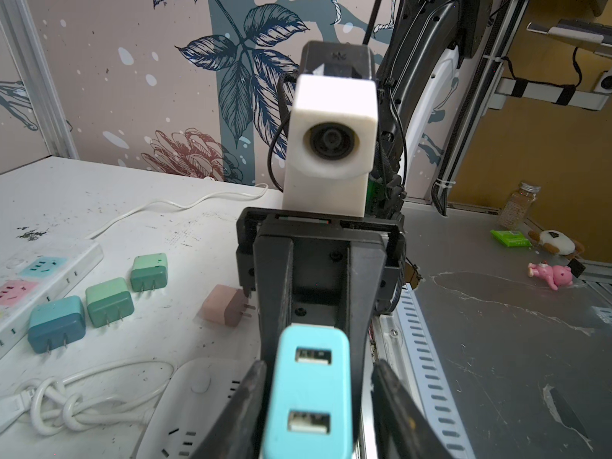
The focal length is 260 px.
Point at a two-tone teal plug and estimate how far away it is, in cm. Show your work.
Pixel: (110, 303)
Edges: (102, 282), (115, 321)
Apparent span = √((115 − 102)² + (321 − 282)²) = 41 px
True span ≈ 4.9 cm
Distance = focal length × true span / apparent span = 260 × 4.9 / 41 = 31.1 cm
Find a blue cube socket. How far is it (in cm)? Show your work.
Pixel: (309, 427)
Edges: (271, 391), (350, 391)
Apparent span = 350 − 271 = 79 px
True span ≈ 2.5 cm
Distance = focal length × true span / apparent span = 260 × 2.5 / 79 = 8.2 cm
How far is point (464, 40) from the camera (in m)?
0.310
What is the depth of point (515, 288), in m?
0.473
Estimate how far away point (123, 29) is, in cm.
54.7
